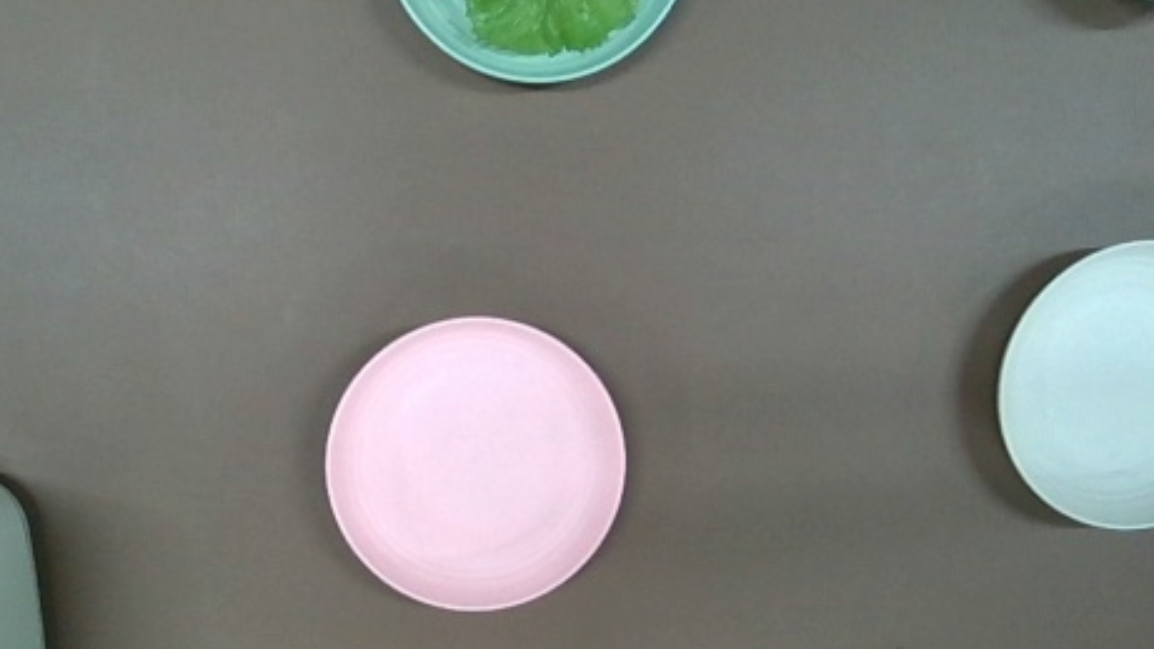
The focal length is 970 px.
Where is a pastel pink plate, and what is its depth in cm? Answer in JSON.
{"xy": [479, 464], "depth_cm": 66.5}
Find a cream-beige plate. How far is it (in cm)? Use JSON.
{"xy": [1135, 387], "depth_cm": 66.5}
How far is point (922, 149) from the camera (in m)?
0.649
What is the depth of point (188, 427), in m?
0.660
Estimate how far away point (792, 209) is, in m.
0.652
